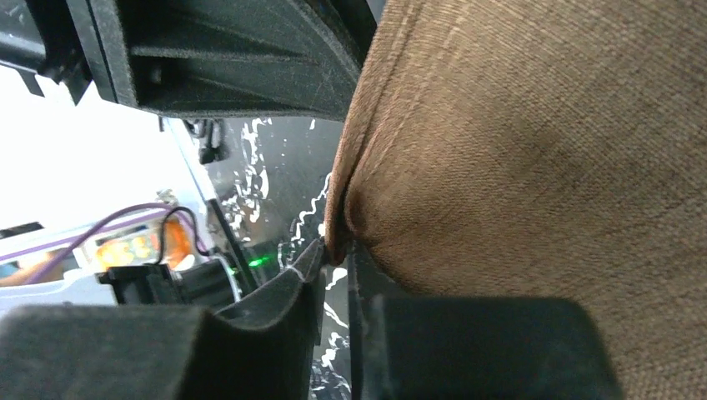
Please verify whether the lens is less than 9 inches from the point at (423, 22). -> Yes
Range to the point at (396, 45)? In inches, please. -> 4.3 inches
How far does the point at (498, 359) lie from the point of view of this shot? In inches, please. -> 1.2 inches
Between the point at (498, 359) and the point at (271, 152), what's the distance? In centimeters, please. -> 24.2 centimeters
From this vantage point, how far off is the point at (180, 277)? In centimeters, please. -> 38.9 centimeters
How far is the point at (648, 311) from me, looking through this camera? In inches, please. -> 3.4 inches
